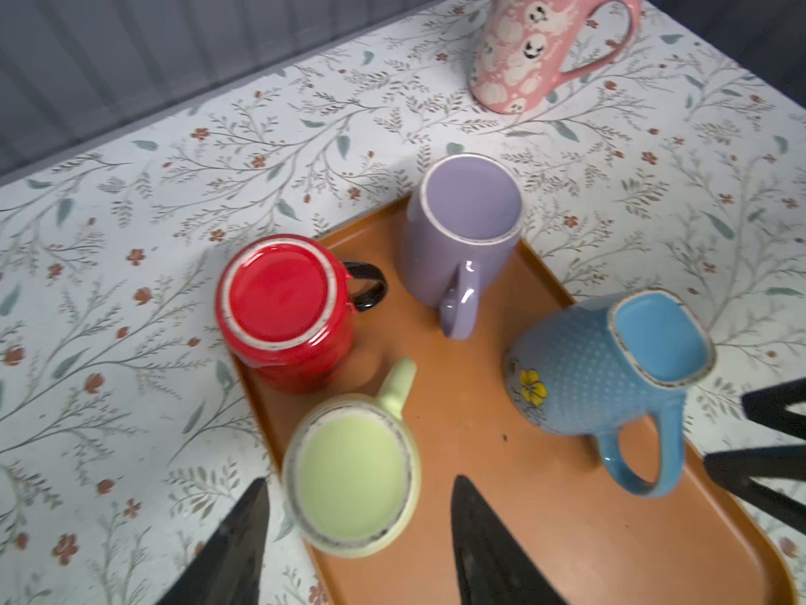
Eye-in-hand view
If this photo were flipped left-to-right, would the pale green mug at x=350, y=469 be to the right or left of the blue mug at x=605, y=364? Answer: Right
For the shortest reach from an image edge to the orange tray at x=615, y=547, should the arm enter from the left or right edge? Answer: Right
Answer true or false: in the wrist camera view, the gripper is to the right of the purple mug at x=464, y=213. Answer: False
If a robot asked for the item further right, in the camera's view, chose wrongly, which did it take, the blue mug at x=605, y=364 or the purple mug at x=464, y=213? Answer: The purple mug
For the part of the orange tray at x=615, y=547 to be deleted by the crop, which half of the frame should be trimmed off, left or right? Answer: Right
If a banner gradually covered the image from the top down, which of the pale green mug at x=350, y=469 or the blue mug at x=605, y=364 would be hidden first? Answer: The blue mug
